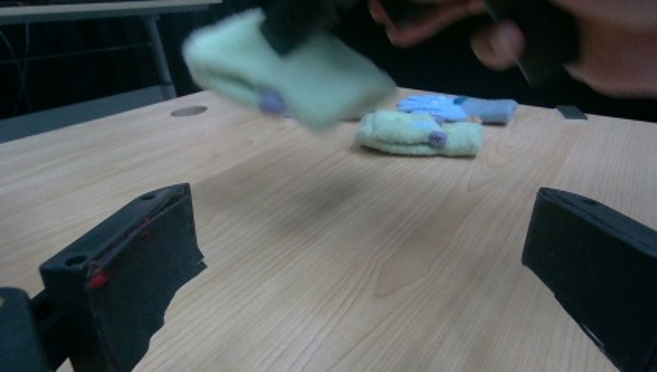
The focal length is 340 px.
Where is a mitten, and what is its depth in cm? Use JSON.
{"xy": [319, 84], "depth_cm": 18.2}
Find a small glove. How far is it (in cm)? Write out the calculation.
Location: (405, 134)
Endpoints: (359, 127), (481, 143)
Span in pixels = √((481 − 359)² + (143 − 127)²) = 123 px
Real span ≈ 11.0 cm
Depth = focal length × real span / span in pixels = 340 × 11.0 / 123 = 30.4 cm
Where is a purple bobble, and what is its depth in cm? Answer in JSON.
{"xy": [436, 135], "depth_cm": 30.0}
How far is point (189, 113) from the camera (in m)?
0.459
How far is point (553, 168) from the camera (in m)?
0.278
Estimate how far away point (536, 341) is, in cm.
14.4
